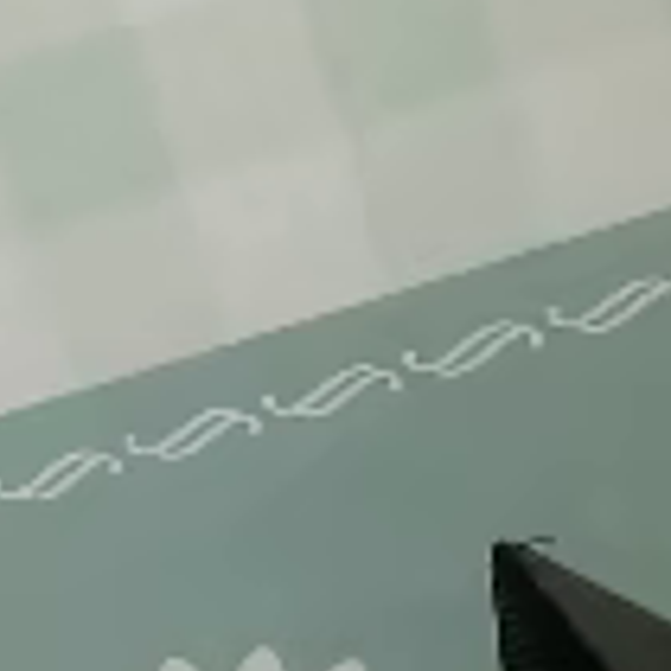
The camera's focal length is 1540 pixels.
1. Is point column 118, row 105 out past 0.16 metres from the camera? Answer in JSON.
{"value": true}
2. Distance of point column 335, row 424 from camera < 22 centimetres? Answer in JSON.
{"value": false}
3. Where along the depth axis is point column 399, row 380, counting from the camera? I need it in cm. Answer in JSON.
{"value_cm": 36.8}
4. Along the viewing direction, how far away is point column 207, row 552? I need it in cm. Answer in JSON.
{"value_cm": 37.4}
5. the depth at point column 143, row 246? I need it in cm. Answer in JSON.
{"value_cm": 36.3}
